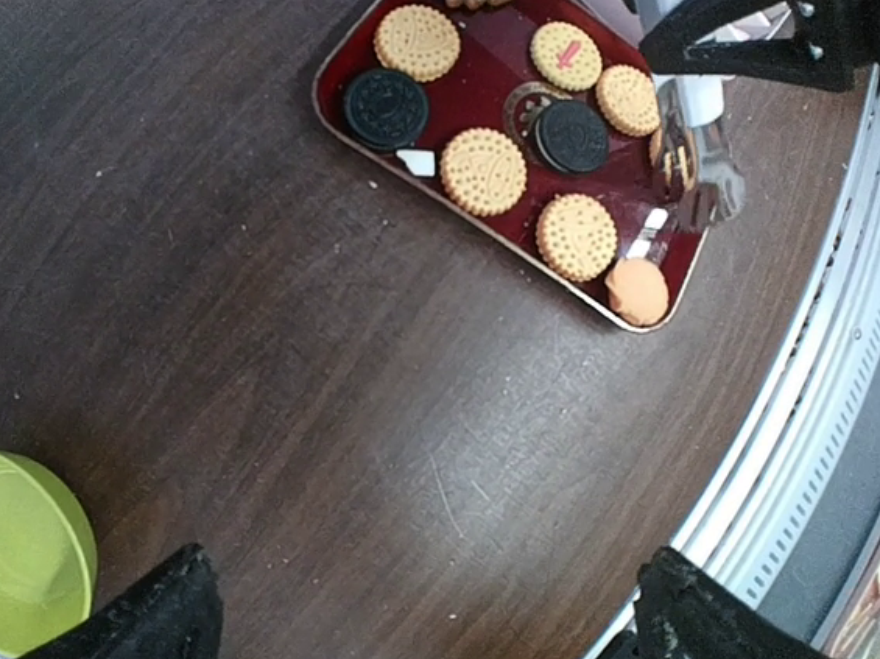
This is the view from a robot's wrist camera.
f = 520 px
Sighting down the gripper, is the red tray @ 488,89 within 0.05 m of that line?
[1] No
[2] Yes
1
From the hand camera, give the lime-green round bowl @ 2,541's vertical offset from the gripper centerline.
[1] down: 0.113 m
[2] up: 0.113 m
1
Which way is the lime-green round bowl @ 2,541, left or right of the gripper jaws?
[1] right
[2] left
2
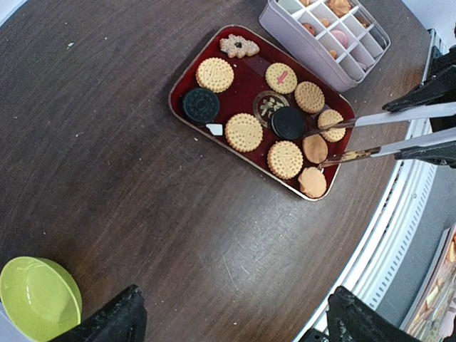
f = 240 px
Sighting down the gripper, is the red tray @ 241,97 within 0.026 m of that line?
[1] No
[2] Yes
1
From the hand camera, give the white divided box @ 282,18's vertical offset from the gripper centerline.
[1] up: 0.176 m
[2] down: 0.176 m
1
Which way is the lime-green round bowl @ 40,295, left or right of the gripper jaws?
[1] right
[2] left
2
